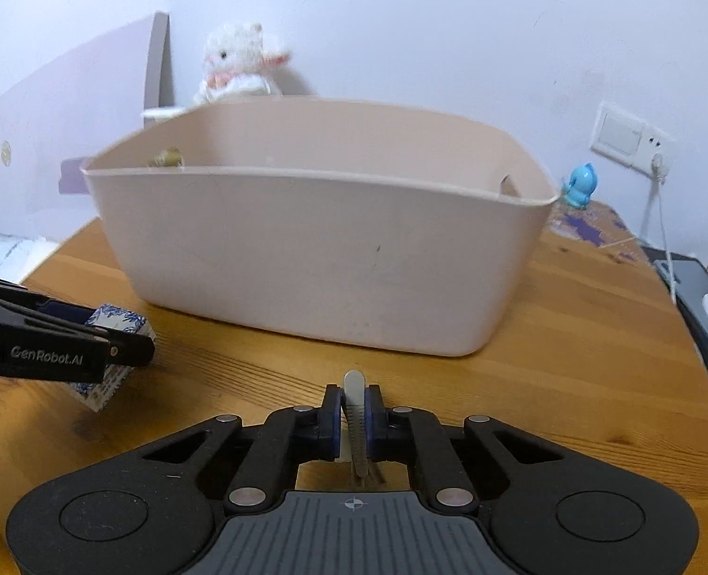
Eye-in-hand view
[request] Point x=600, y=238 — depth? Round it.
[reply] 0.39 meters or so.
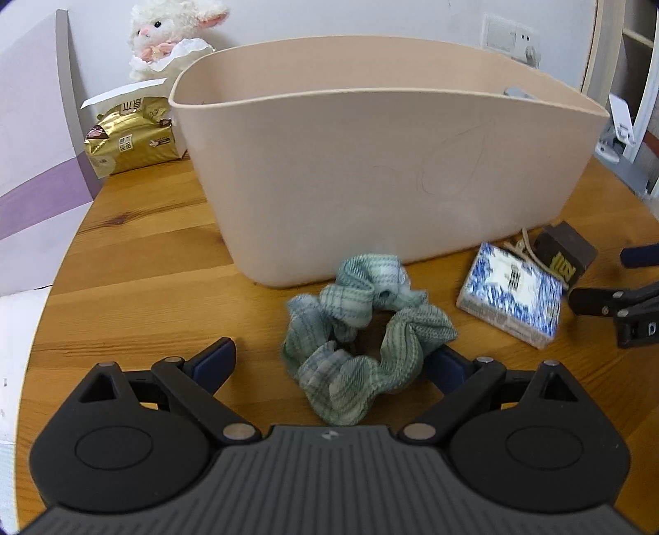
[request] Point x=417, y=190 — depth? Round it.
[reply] 0.14 meters or so.
